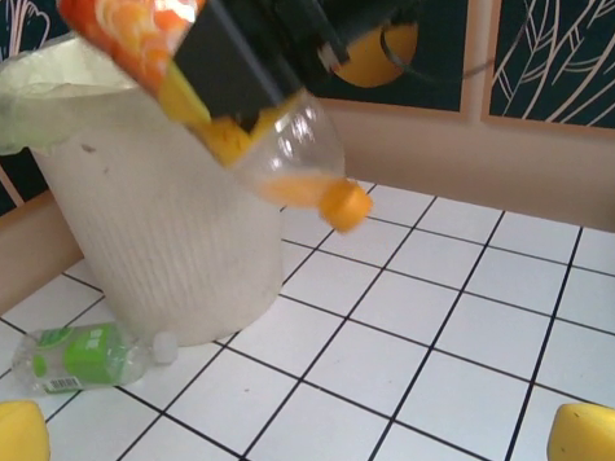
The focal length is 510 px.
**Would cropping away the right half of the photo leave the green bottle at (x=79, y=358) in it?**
yes

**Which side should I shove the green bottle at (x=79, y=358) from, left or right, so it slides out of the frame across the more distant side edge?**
left

